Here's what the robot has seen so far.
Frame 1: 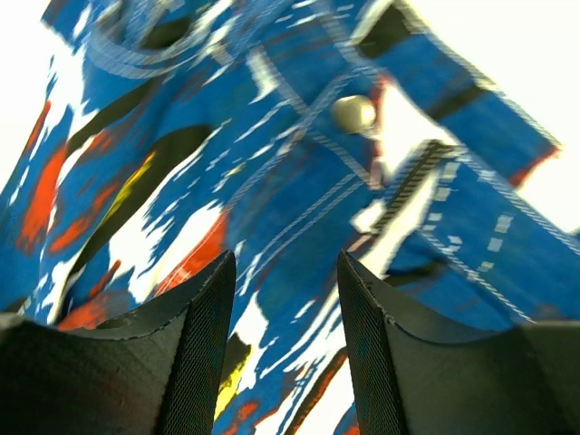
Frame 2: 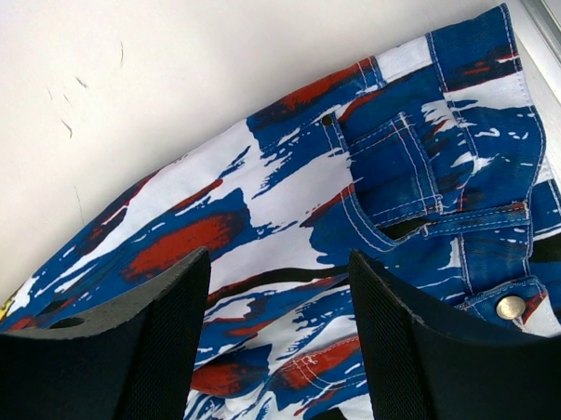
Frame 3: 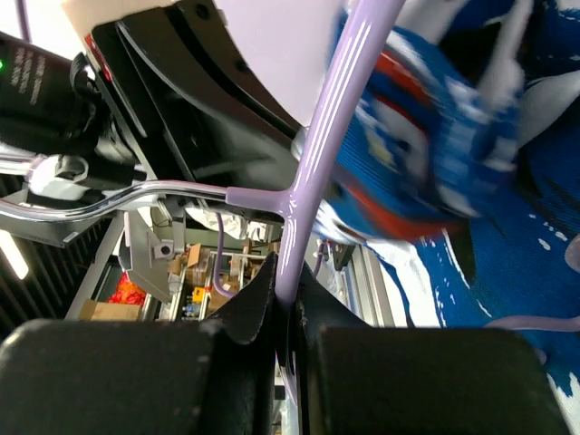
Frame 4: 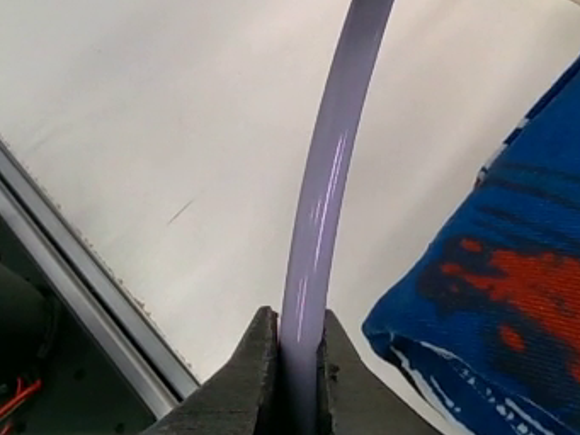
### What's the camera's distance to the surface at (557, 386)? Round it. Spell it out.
Thirteen centimetres.

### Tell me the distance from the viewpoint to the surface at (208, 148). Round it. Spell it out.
Forty centimetres.

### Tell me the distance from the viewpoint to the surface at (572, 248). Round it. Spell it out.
Thirteen centimetres.

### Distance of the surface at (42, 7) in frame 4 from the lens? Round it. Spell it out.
Fifty-one centimetres.

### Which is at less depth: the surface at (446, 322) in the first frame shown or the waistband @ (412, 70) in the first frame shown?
The surface at (446, 322) in the first frame shown.

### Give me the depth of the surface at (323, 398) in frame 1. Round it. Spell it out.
Twenty centimetres.

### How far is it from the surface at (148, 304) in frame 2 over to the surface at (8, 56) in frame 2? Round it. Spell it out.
Thirty-three centimetres.

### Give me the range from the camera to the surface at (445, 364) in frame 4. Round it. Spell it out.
Fourteen centimetres.

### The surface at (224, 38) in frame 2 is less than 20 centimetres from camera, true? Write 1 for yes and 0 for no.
0

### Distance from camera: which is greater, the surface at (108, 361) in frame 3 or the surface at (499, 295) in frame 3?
The surface at (499, 295) in frame 3.

